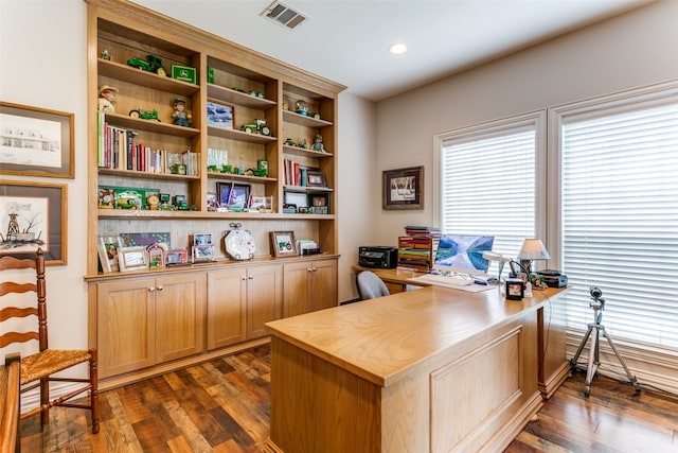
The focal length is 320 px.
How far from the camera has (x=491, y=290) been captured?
2.42 m

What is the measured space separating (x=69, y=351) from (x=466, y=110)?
3.79m

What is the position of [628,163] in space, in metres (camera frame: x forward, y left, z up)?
(2.48, -2.22, 0.48)

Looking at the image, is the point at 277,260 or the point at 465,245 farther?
the point at 277,260

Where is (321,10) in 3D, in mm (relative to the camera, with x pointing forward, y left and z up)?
(2398, 129, 1598)

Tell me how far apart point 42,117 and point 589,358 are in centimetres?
410

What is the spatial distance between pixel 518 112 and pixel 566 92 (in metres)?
0.38

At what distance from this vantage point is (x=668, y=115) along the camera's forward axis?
7.64 ft

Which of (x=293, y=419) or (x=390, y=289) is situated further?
(x=390, y=289)

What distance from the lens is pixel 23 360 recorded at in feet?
5.97

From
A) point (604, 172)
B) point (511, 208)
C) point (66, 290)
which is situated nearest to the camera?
point (66, 290)

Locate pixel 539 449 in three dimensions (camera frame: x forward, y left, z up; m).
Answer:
(1.74, -1.08, -1.19)

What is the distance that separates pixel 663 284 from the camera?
2344 mm

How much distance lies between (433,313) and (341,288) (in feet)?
7.29

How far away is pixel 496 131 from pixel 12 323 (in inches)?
160

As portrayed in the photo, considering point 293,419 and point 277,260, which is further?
point 277,260

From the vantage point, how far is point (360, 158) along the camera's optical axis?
165 inches

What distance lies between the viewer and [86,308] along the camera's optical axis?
222cm

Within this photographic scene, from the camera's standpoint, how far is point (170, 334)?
8.46ft

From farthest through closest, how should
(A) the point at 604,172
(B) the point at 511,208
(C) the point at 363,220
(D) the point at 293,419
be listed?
1. (C) the point at 363,220
2. (B) the point at 511,208
3. (A) the point at 604,172
4. (D) the point at 293,419

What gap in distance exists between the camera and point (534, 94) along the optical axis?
9.55 feet

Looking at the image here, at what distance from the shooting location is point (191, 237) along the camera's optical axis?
3008 millimetres

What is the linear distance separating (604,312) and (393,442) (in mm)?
2406
